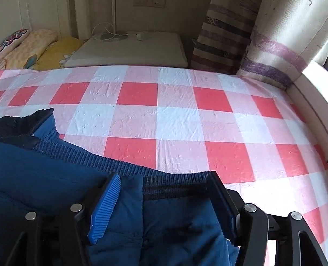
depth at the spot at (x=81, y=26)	74.2 centimeters
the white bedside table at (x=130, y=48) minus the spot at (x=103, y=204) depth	59.2 centimeters
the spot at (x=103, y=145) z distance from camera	18.6 centimeters
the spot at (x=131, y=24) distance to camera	81.1 centimeters
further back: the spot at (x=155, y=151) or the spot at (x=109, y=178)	the spot at (x=155, y=151)
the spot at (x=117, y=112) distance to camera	22.0 centimeters
